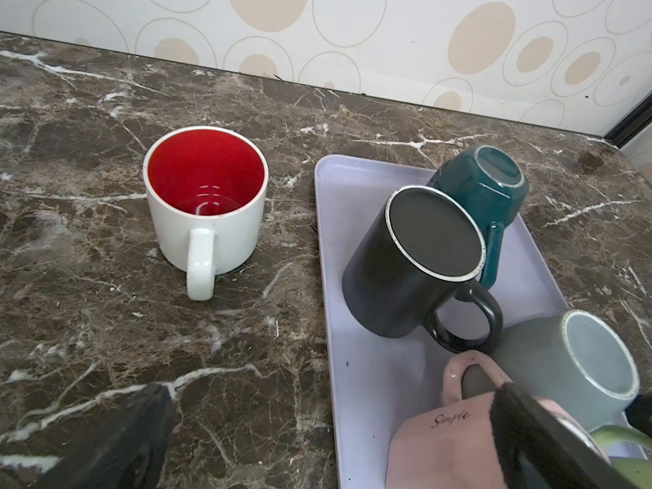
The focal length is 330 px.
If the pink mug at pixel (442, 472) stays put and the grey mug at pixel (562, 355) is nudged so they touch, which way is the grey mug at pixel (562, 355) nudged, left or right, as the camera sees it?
Left
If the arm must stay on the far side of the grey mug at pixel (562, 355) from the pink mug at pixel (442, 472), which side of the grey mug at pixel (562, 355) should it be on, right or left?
Right
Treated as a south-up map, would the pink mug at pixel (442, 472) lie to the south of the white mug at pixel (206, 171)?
No
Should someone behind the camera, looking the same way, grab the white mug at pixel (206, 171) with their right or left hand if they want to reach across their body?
Right
